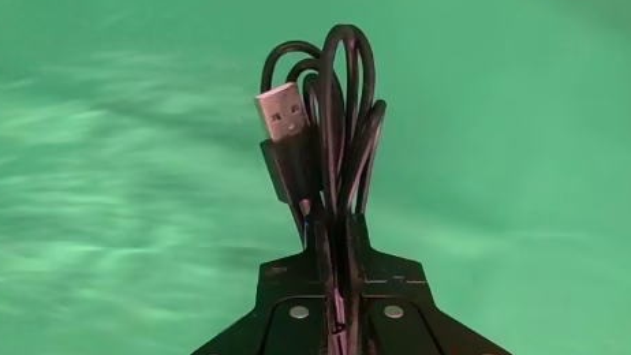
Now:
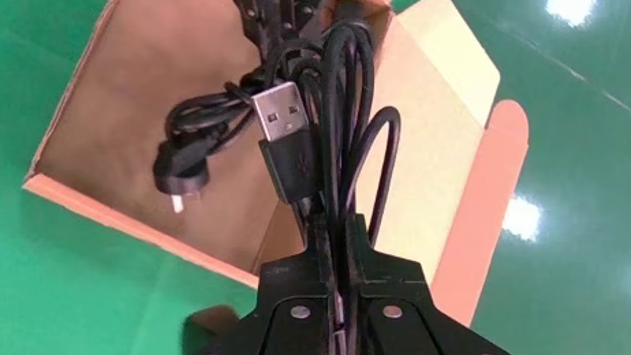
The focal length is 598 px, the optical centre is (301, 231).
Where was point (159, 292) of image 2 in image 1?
out of view
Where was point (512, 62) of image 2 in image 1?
out of view
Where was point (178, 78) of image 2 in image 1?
out of view
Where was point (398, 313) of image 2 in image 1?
on the gripper
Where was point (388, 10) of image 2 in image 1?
out of view
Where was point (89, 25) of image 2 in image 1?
out of view
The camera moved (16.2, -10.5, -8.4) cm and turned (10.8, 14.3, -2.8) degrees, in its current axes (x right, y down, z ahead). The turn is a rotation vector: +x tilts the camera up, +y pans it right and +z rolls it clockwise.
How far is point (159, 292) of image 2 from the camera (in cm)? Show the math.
Match in image 1: out of view, so can't triangulate
Estimated depth ≈ 42.8 cm
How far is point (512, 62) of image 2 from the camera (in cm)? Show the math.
Match in image 1: out of view, so can't triangulate
Estimated depth ≈ 67.2 cm
